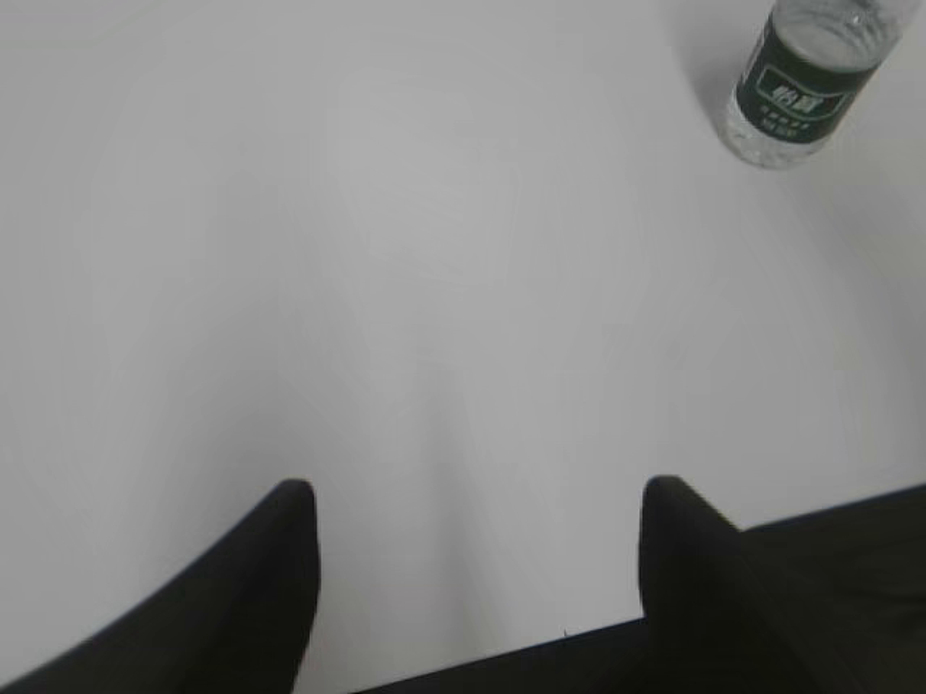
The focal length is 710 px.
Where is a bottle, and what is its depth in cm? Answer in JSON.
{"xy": [799, 80], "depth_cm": 34.5}
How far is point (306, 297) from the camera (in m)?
0.386
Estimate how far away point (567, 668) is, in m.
0.308
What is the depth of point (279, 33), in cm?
47.0
